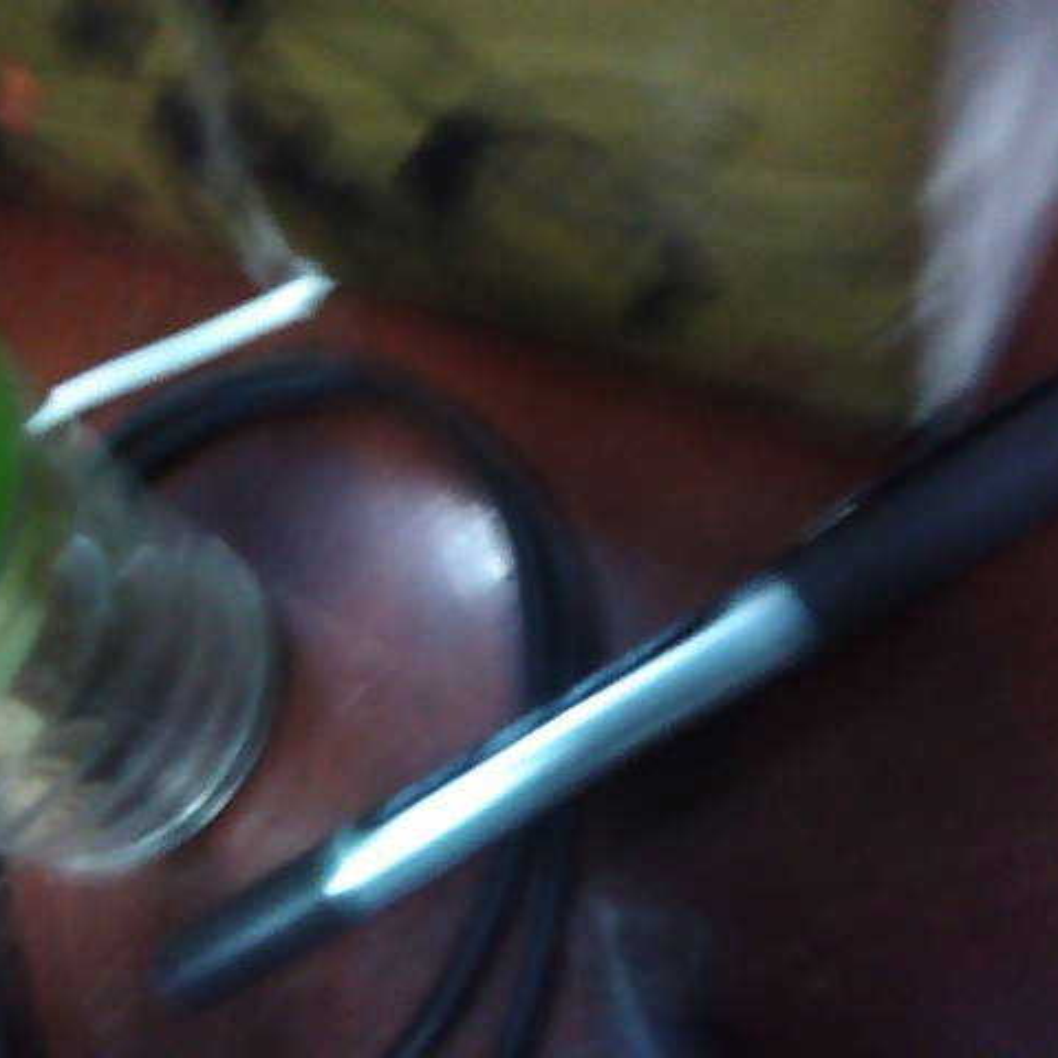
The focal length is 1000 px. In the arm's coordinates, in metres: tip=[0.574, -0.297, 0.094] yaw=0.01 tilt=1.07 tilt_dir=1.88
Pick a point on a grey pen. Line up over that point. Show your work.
Grey pen: at (990, 483)
Going straight down, the gripper lands at: (392, 953)
Offset right in the picture ≈ 0.067 m
Offset up in the picture ≈ 0.042 m
Picture right, in the arm's axes = (cos(yaw), sin(yaw)) = (cos(0.01), sin(0.01)) = (1.000, 0.010)
Picture up, in the arm's axes = (-sin(yaw), cos(yaw)) = (-0.010, 1.000)
Move = offset right × picture right + offset up × picture up = 0.067 × (1.000, 0.010) + 0.042 × (-0.010, 1.000) = (0.067, 0.043) m
Target = tip + move = (0.574, -0.297) + (0.067, 0.043) = (0.641, -0.254) m
Length of the move = √(0.067² + 0.043²) = 0.080 m
Lined up to begin with (within 0.02 m)? 0.080 ≥ 0.02, so no
